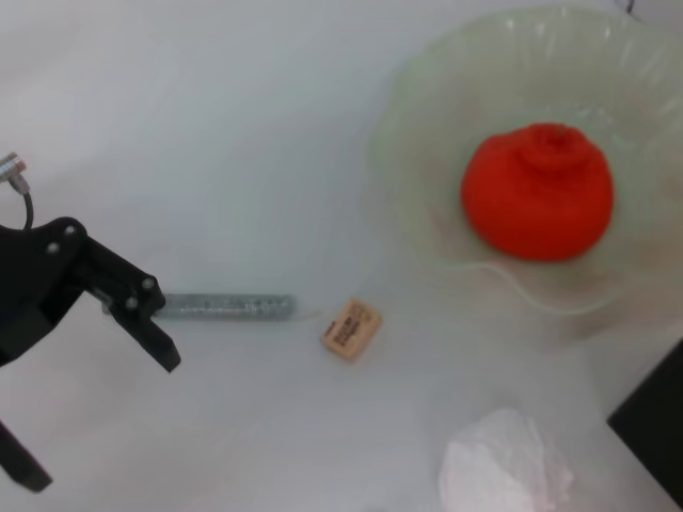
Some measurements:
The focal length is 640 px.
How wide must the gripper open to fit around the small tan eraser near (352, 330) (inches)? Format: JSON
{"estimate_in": 0.9}
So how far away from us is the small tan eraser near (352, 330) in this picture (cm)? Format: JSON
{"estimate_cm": 36.8}
